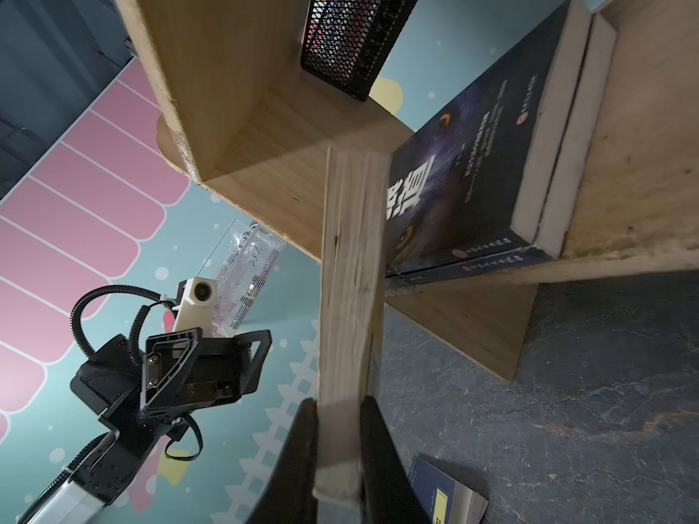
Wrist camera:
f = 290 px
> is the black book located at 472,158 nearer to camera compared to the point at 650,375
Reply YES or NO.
YES
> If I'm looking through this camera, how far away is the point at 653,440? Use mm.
about 241 millimetres
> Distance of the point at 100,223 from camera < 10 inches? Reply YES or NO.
NO
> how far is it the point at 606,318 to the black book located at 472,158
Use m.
about 0.260 metres
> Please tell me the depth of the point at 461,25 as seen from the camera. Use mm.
about 388 millimetres
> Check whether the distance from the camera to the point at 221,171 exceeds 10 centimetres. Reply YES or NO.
YES
